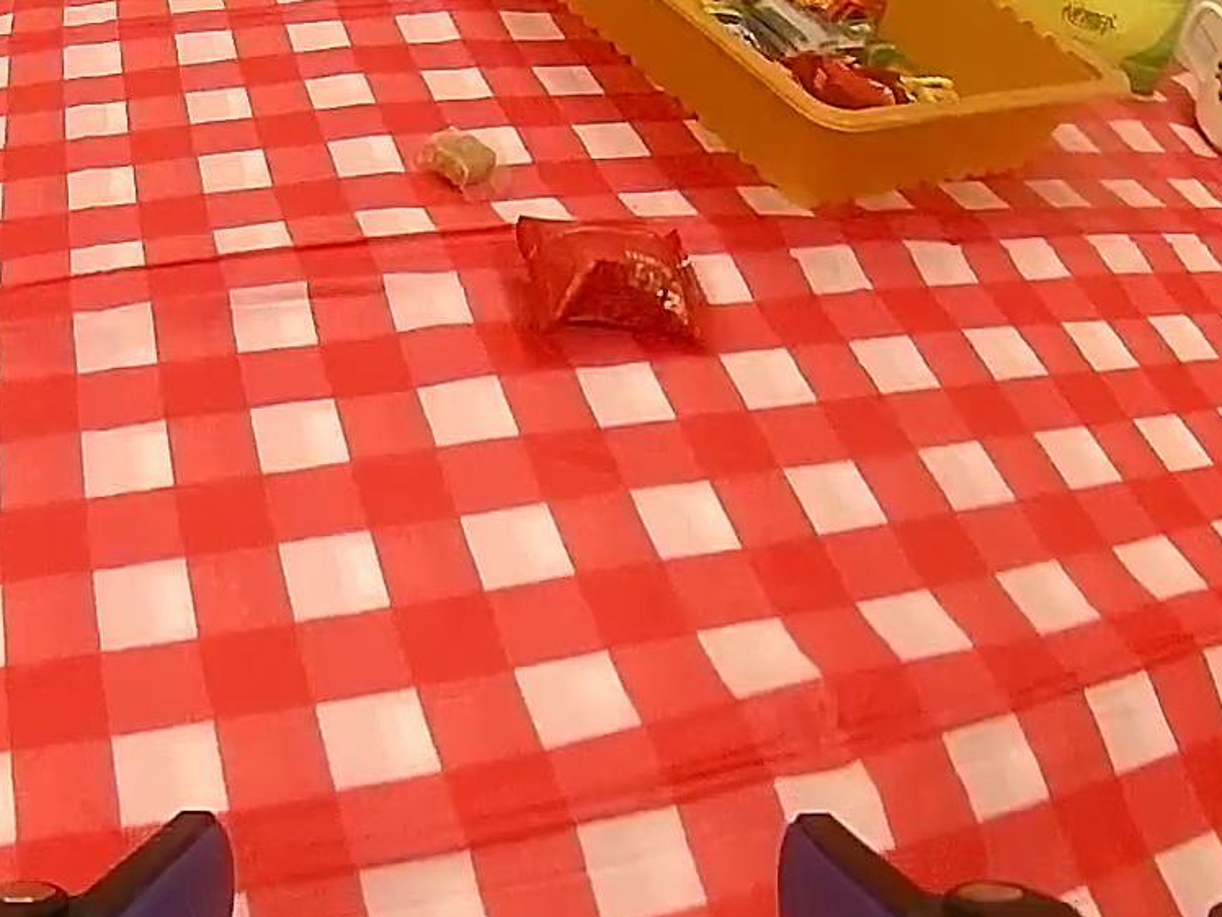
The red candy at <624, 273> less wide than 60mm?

yes

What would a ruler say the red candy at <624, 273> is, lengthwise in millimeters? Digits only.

61

